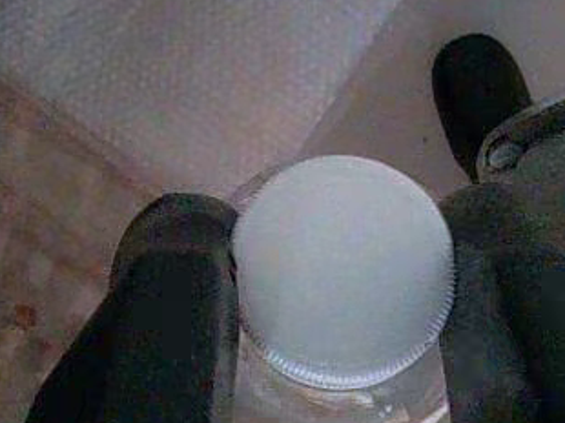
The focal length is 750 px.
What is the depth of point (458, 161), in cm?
60.2
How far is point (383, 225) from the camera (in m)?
0.09
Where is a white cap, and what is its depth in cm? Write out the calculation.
Location: (341, 239)
Opposite edges: (343, 157), (343, 389)
Apparent span = 389 - 157 = 232 px
Physical span ≈ 2.8 cm
Depth = focal length · physical span / apparent span = 750 · 2.8 / 232 = 9.1 cm
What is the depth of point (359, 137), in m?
0.61
